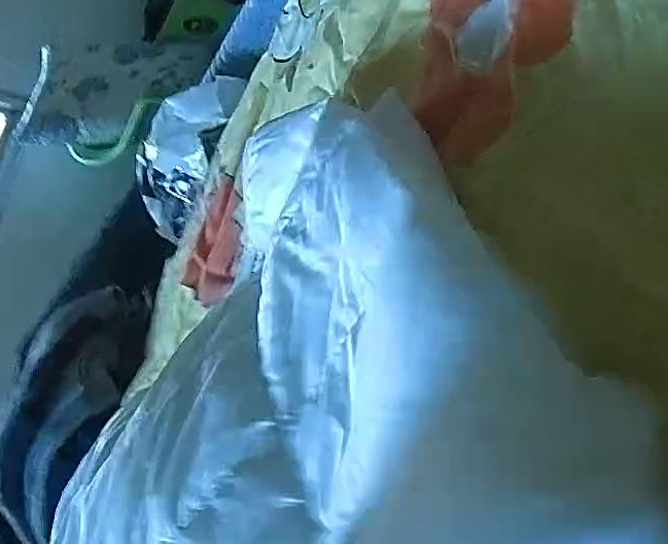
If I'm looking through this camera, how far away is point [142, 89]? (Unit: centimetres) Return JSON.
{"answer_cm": 206.5}
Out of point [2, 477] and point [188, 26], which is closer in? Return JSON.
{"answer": "point [2, 477]"}
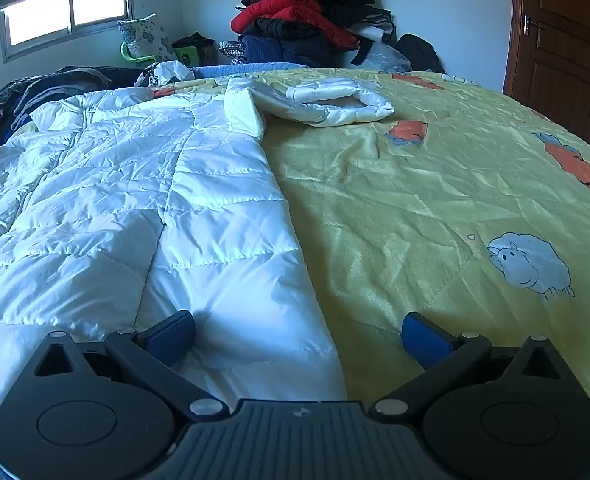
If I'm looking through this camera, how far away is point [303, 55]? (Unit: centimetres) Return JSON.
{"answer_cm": 137.7}
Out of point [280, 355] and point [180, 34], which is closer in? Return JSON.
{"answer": "point [280, 355]"}
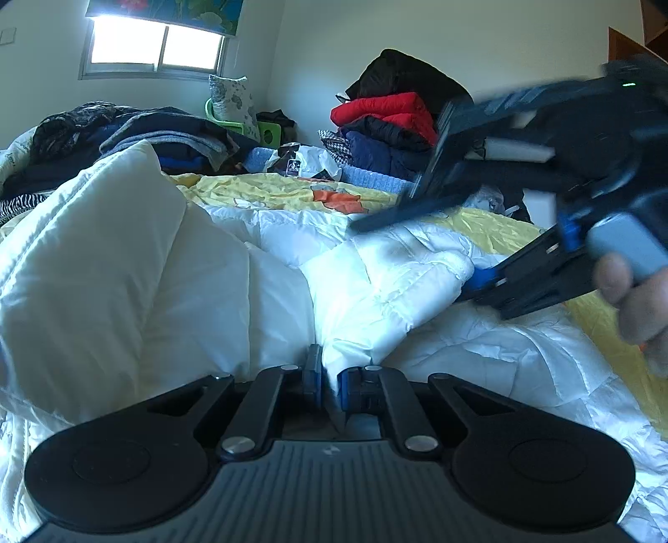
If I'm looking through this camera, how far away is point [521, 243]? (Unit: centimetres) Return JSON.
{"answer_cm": 51.3}
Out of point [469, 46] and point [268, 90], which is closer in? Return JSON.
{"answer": "point [469, 46]"}
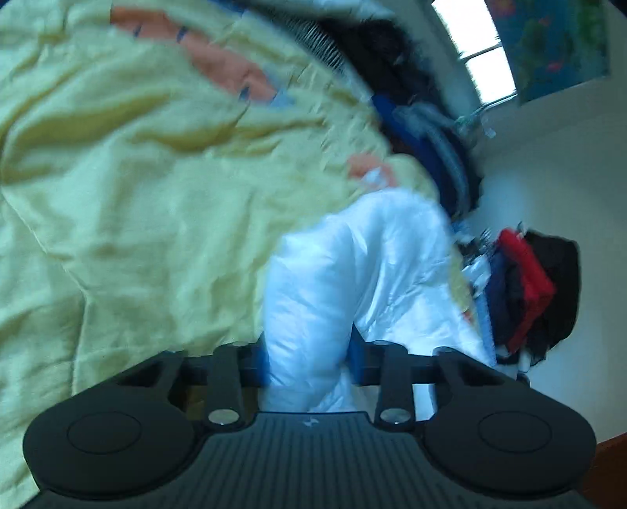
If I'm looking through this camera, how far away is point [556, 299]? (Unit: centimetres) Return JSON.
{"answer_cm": 122.6}
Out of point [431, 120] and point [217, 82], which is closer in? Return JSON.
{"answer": "point [217, 82]"}
